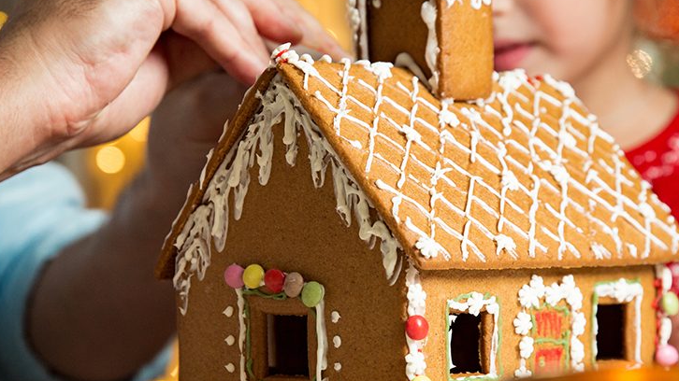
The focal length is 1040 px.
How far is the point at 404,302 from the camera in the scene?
28.4 inches

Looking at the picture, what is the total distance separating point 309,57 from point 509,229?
0.20m

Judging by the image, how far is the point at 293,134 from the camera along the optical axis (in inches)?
31.4

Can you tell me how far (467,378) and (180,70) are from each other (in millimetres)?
420

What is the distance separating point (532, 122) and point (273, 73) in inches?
9.5

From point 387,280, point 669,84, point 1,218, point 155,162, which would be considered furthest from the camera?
point 669,84

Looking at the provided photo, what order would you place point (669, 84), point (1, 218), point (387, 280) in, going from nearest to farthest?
point (387, 280) → point (1, 218) → point (669, 84)

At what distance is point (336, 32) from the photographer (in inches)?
113

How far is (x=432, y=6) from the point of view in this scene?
0.85m

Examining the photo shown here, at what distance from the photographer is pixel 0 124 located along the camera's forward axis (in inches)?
29.4

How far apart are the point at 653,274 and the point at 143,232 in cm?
62

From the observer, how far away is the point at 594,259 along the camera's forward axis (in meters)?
0.80

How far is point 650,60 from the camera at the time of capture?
395 cm

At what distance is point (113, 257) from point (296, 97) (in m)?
0.58

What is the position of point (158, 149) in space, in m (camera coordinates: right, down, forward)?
(-0.20, -0.05, 1.17)

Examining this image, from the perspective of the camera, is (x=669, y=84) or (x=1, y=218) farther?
(x=669, y=84)

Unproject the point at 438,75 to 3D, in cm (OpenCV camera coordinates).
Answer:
(8, -9, 85)

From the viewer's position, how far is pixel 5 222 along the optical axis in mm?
1465

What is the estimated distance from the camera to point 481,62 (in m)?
0.88

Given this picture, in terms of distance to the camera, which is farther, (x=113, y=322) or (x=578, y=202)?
(x=113, y=322)

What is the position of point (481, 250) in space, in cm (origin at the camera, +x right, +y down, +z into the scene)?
(10, 4, 74)

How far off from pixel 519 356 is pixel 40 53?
429 mm

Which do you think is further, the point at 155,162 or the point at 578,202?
the point at 155,162
